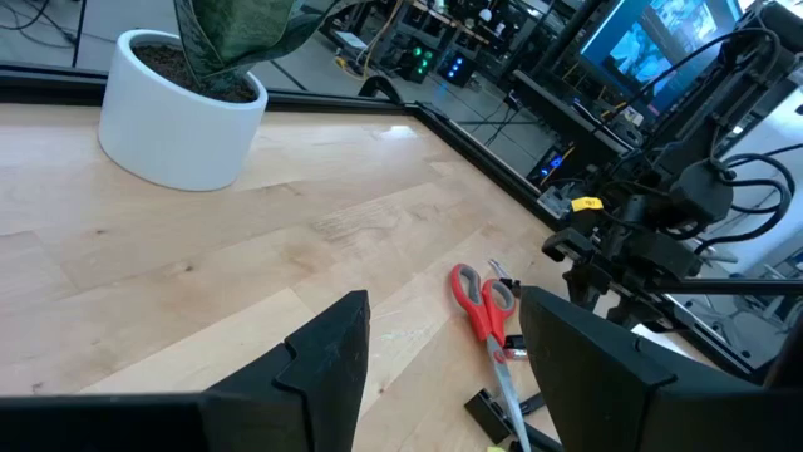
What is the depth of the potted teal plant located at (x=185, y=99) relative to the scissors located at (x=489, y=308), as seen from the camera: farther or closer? closer
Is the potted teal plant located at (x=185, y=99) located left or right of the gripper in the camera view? left
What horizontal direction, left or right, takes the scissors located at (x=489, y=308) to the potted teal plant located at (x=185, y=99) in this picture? left
